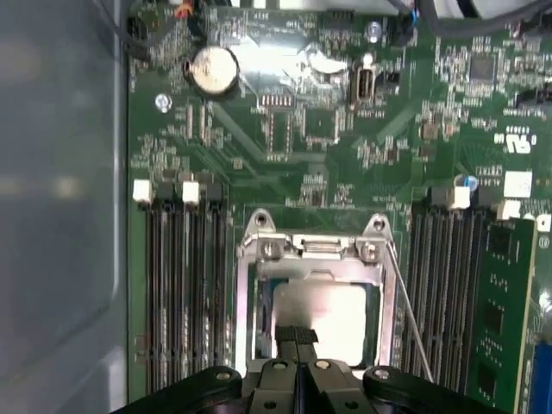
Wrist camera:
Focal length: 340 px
Prompt: What depth would a depth sensor at the camera report for the spot at pixel x=459, y=246 (centimeters)? A rough figure will do. Just the number.
Response: 16

Prompt: What's the depth to the spot at pixel x=46, y=129 (centimeters)? A rough figure will do. Just the number.
Response: 11

Prompt: How far would I have to move to get from the spot at pixel x=285, y=75 to the spot at pixel x=384, y=241 in a straight line (centimeters)? A rough figure will do. Just the number.
Response: 9

Prompt: Can you estimate how far the spot at pixel x=303, y=304 is from the spot at pixel x=459, y=246 (centimeters)? A rough figure will do. Just the number.
Response: 8

Prompt: From the camera's point of view, is the spot at pixel x=200, y=99 more than 30 centimetres away?
Response: No.

Prompt: How far does the spot at pixel x=285, y=75 lie from the point of view of this shot (centimeters)? A rough figure will do. Just the number.
Response: 16

Prompt: Using depth, how far is the spot at pixel x=420, y=70 from the spot at pixel x=200, y=99 (centimeters)? A rough figure will do. Just the number.
Response: 10

